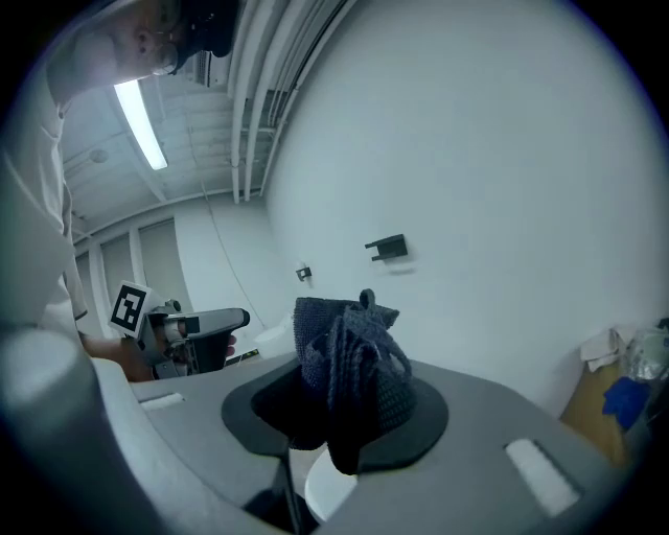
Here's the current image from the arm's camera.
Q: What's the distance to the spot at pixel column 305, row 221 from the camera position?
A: Maybe 1.44 meters.
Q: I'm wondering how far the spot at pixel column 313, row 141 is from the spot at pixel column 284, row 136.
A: Just about 0.69 meters.
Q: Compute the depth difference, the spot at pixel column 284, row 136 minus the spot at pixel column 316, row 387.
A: The spot at pixel column 284, row 136 is farther by 1.27 meters.
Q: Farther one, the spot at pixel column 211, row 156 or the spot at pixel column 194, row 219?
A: The spot at pixel column 194, row 219 is more distant.
